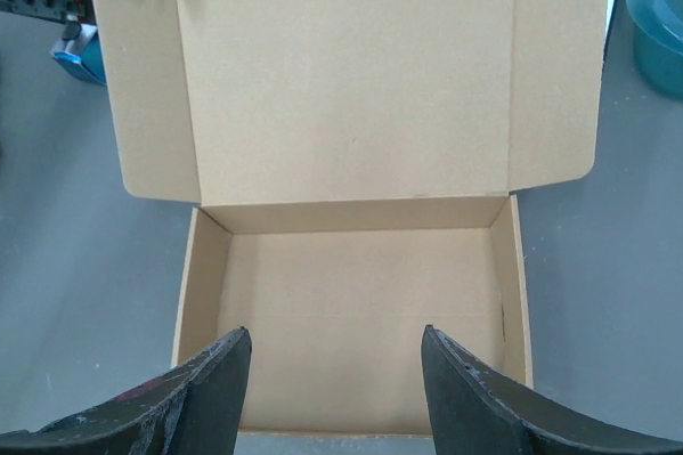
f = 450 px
How far must I push the gripper forward so the fingertips line up with the box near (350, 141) (centimetres)? A rough figure will do. Spell it out. Answer: twenty-two centimetres
